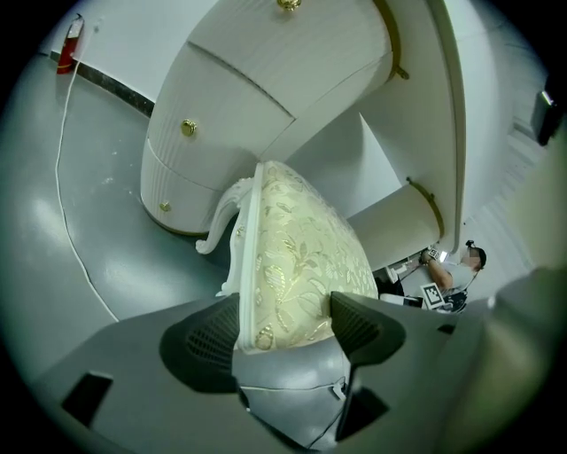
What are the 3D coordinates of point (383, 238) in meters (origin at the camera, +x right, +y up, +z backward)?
(0.346, -0.041, -0.401)

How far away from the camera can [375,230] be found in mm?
417

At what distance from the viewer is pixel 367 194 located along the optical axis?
1.838 ft

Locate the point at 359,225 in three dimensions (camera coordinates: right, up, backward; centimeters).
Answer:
(28.3, 0.6, -46.1)

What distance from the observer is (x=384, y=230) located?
39.5 cm

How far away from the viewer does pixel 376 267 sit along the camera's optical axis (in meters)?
0.46

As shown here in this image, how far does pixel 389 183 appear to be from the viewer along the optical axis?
50.0 cm

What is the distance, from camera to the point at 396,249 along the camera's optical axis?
38.5 centimetres

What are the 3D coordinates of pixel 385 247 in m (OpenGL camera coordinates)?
(0.361, -0.073, -0.403)

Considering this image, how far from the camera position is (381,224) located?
0.40 m

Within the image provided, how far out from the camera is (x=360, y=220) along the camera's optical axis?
466 millimetres

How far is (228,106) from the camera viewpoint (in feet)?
0.47
